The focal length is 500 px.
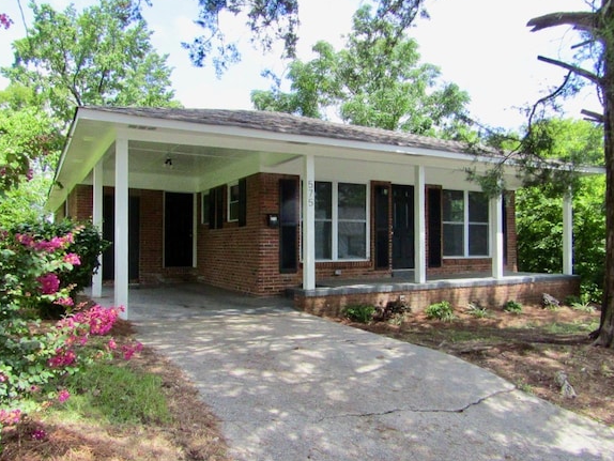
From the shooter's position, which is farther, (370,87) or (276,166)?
(370,87)

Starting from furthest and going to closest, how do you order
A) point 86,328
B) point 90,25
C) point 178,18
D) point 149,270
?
point 90,25 > point 149,270 > point 178,18 > point 86,328

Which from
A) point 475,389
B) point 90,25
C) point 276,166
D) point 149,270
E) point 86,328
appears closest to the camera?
point 86,328

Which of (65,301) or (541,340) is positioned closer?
(65,301)

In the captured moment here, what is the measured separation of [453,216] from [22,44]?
2241 cm

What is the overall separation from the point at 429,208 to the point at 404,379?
26.9ft

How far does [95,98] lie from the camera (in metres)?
25.4

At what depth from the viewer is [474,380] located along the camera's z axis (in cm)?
500

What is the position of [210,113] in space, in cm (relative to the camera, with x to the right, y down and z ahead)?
(-161, -194, 846)

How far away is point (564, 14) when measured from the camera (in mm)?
6651

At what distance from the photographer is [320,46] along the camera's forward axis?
2570 centimetres

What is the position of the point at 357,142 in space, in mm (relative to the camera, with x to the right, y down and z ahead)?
(868, -1495, 8612)

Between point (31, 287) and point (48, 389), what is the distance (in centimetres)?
52

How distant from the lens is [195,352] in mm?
5488

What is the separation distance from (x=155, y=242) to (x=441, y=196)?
7.30m

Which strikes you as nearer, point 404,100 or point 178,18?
point 178,18

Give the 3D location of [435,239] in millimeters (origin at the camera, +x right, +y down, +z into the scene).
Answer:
(3247, 216, 12632)

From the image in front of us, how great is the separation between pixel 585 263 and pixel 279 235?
8.51 metres

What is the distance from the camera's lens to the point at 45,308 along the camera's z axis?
645cm

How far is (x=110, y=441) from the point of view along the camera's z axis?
3.13 m

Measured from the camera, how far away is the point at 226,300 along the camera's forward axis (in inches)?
379

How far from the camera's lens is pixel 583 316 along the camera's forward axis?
10400mm

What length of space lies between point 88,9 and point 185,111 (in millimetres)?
19949
